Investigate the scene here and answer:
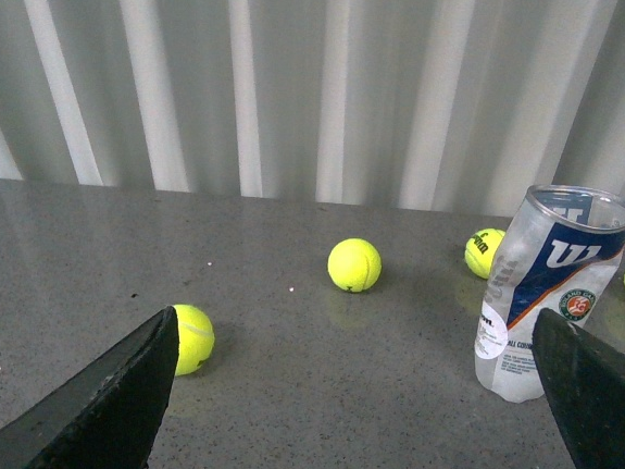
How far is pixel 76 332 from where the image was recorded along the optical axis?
46.9cm

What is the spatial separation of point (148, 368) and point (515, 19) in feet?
2.32

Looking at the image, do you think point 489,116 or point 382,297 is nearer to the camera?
point 382,297

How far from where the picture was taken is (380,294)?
0.55 metres

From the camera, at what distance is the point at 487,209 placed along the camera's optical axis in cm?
78.1

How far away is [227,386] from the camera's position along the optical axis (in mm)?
419

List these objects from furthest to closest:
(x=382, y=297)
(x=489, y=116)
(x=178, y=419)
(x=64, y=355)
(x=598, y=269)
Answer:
(x=489, y=116)
(x=382, y=297)
(x=64, y=355)
(x=178, y=419)
(x=598, y=269)

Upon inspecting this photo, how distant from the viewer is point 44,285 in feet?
1.76

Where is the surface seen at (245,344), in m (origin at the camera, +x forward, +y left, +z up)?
(0.470, 0.073, -0.119)

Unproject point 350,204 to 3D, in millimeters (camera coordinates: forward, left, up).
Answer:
(773, -68, 54)

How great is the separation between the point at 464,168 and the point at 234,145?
1.298 feet

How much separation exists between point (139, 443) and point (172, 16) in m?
0.67

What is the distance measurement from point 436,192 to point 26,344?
615mm

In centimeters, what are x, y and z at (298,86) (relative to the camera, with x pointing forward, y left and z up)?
(68.6, 2.2, 23.4)

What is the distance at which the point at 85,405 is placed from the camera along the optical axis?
68 millimetres

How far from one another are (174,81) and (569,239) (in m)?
0.59

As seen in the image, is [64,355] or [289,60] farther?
[289,60]

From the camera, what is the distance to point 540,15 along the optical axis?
60.7cm

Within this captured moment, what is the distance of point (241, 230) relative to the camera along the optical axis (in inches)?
26.75

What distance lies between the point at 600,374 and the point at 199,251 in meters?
0.58

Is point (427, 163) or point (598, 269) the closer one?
point (598, 269)

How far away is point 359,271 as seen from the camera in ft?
1.73

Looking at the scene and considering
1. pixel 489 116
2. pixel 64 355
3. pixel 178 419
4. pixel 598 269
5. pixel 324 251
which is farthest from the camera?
pixel 489 116
